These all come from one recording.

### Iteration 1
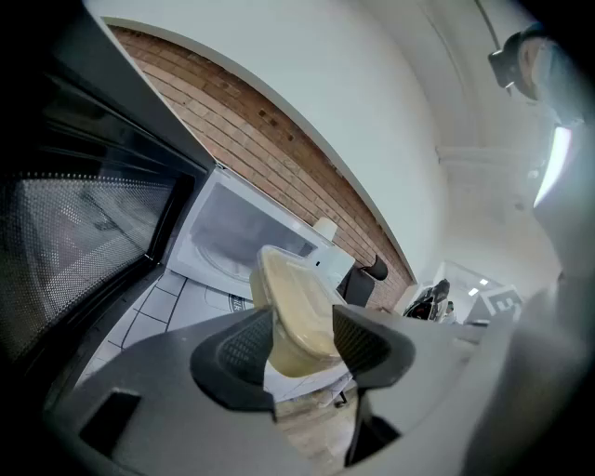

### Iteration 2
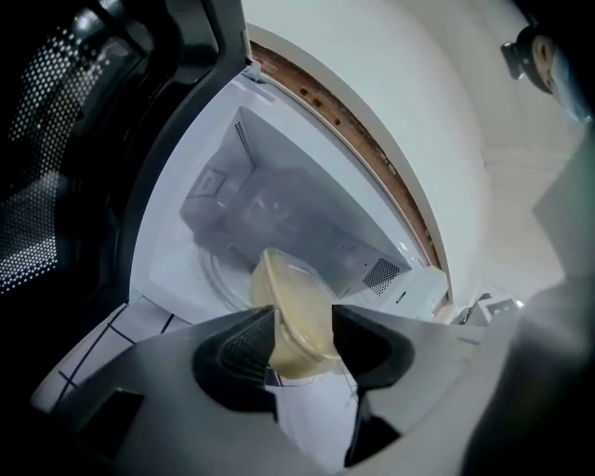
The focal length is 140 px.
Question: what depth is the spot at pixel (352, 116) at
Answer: 490 millimeters from the camera.

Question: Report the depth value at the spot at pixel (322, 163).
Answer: About 104 millimeters from the camera.

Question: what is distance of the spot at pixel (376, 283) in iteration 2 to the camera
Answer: It's about 217 millimeters away.

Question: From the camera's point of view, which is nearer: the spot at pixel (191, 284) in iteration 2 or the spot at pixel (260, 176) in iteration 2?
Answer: Going with the spot at pixel (191, 284) in iteration 2.

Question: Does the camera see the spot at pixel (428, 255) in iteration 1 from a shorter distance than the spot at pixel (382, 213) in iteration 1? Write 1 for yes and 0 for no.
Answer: 0

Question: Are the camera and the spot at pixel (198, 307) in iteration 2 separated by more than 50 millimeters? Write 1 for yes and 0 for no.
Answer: 1

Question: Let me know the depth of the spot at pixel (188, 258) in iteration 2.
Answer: About 160 millimeters from the camera.

